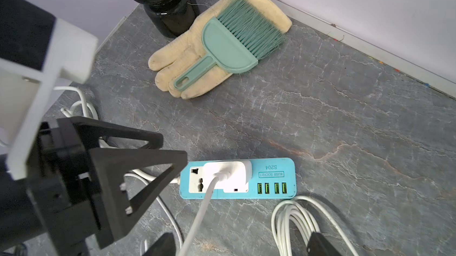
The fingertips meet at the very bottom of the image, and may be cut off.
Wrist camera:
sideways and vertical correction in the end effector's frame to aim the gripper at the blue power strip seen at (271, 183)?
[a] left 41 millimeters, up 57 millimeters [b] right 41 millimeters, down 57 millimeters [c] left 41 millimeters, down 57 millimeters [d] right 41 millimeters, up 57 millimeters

b

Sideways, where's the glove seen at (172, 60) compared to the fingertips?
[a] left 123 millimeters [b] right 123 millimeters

a

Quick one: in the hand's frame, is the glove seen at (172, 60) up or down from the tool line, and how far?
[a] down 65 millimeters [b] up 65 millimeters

b

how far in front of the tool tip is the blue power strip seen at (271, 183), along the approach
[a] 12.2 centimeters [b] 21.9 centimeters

a

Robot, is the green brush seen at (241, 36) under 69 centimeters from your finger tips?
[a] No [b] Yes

b

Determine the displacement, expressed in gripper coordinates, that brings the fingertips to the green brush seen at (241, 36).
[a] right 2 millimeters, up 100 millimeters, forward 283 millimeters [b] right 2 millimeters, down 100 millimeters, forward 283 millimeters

a

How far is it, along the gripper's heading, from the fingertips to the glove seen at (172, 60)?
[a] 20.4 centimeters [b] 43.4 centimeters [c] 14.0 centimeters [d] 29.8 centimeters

d

